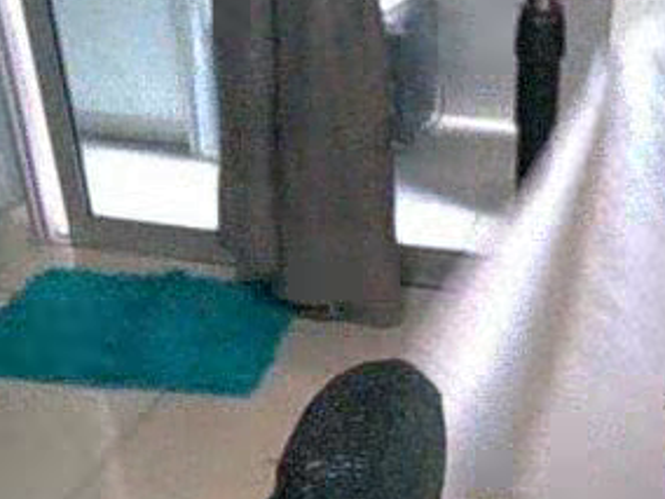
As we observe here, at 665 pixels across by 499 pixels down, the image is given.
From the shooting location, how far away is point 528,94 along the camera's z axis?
0.583 metres

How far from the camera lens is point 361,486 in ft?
0.237

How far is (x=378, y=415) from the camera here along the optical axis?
0.083m

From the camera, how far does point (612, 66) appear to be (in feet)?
0.912
